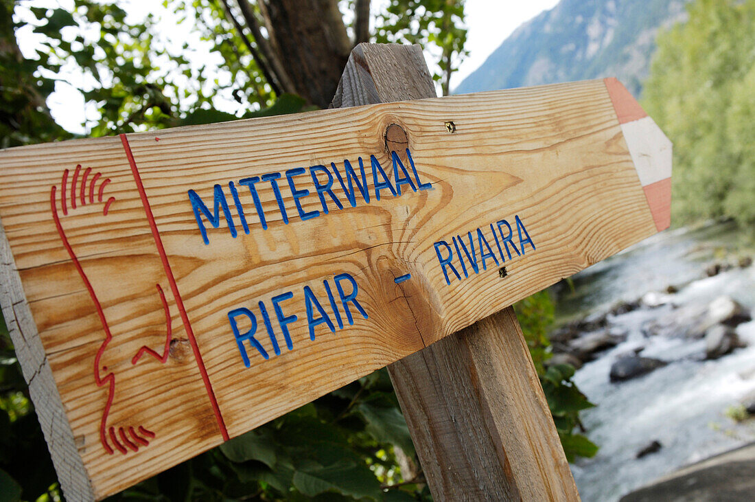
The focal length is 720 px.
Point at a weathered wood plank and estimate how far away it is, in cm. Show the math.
Pixel: (467, 365)
Opposite edges: (373, 48), (508, 497)
Size in pixels = √((508 - 373)² + (497 - 48)²) = 469 px
True size ≈ 31.6 cm
Depth = focal length × true size / size in pixels = 720 × 31.6 / 469 = 48.5 cm
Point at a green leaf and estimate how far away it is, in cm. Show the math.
Pixel: (338, 480)
Opposite edges: (294, 477), (379, 483)
Size in pixels = √((379 - 294)² + (483 - 477)²) = 85 px
True size ≈ 6.6 cm
Depth = focal length × true size / size in pixels = 720 × 6.6 / 85 = 55.9 cm
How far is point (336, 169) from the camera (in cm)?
41.0
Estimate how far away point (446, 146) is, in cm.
46.4
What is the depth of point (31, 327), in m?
0.321
